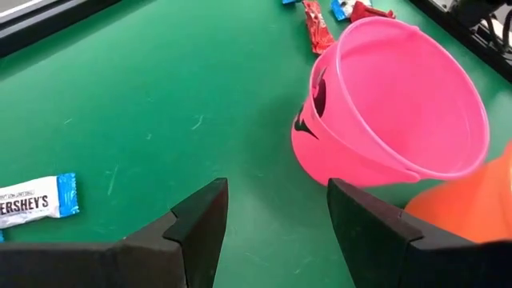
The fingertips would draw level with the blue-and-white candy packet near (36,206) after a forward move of 6 centimetres.
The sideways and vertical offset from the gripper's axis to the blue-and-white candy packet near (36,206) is 17 centimetres left and 5 centimetres down.
